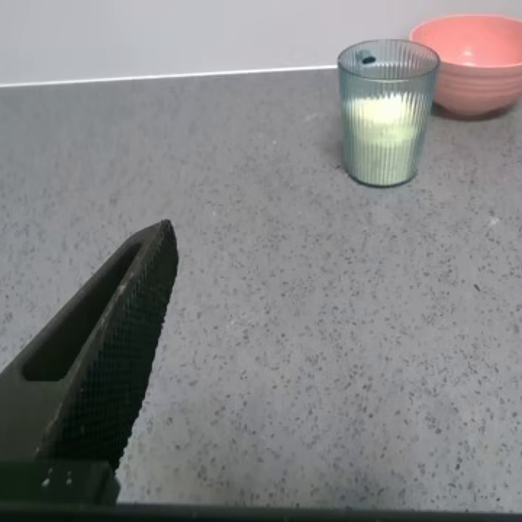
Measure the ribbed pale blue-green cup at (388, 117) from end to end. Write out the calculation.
True span ≈ 13.0 cm
Opposite edges: (388, 39), (388, 186)
Apparent span = 186 - 39 = 147 px
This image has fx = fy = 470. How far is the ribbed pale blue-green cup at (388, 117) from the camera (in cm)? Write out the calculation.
Depth = focal length · true span / apparent span = 470 · 13.0 / 147 = 41.6 cm
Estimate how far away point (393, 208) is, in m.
0.421
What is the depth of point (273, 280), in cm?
36.5
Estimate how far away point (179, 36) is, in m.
0.613
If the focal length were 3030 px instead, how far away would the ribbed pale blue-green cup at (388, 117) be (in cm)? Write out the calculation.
Depth = focal length · true span / apparent span = 3030 · 13.0 / 147 = 268.0 cm
